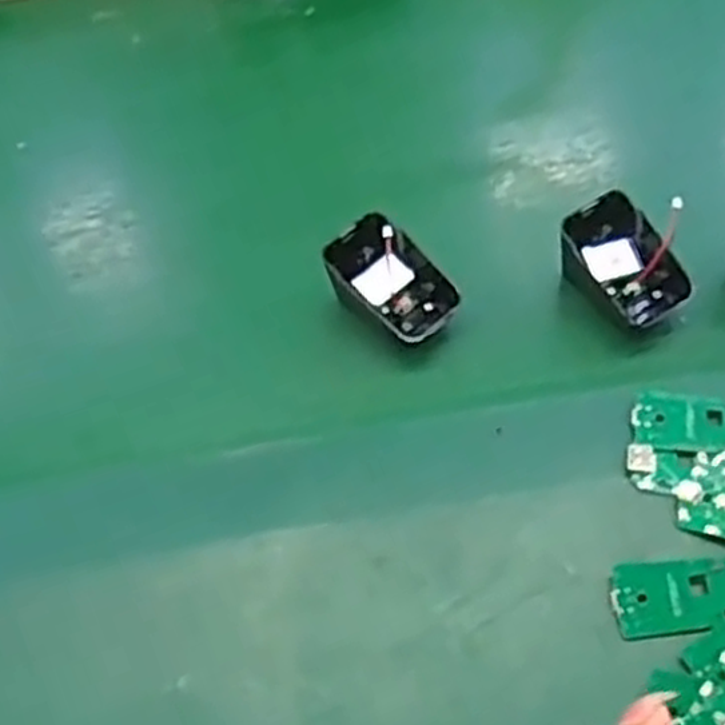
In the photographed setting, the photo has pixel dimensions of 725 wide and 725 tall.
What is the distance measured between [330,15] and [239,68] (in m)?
0.075

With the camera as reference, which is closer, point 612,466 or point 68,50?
point 612,466

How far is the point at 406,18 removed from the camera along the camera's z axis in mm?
740

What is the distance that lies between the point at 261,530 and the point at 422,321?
0.141m

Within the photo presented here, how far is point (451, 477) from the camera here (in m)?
0.463

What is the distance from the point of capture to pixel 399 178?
75.8cm

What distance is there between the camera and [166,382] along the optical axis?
0.563 metres

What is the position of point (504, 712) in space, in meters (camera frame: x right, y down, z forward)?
(0.060, 0.149, 0.404)

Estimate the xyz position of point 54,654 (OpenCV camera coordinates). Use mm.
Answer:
(-153, 145, 480)

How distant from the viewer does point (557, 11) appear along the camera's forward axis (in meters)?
0.769

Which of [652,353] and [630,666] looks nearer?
[630,666]

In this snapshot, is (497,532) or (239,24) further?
(239,24)

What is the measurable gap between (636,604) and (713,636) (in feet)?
0.113

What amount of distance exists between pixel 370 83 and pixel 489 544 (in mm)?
417

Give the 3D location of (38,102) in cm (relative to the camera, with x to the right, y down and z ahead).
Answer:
(-21.3, -16.8, 67.8)

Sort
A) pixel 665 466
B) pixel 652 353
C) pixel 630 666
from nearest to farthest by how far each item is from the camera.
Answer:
pixel 630 666, pixel 665 466, pixel 652 353

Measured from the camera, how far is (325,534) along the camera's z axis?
1.467ft

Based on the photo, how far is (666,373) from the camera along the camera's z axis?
0.505 m

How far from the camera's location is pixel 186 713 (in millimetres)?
416

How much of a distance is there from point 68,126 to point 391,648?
0.434 m

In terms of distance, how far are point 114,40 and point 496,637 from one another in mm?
495

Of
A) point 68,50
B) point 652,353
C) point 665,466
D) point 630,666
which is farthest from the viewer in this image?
point 68,50

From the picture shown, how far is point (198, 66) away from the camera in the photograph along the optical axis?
2.351ft
